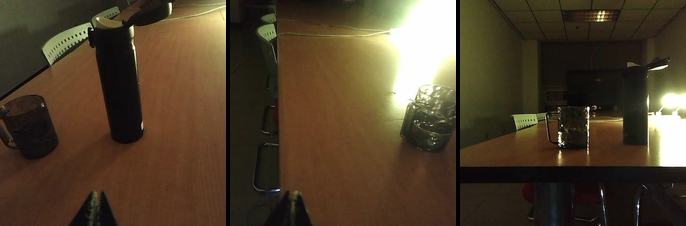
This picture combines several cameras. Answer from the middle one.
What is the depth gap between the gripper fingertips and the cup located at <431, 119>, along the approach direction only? Something like 23.9 cm.
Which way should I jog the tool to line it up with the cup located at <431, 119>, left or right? Right!
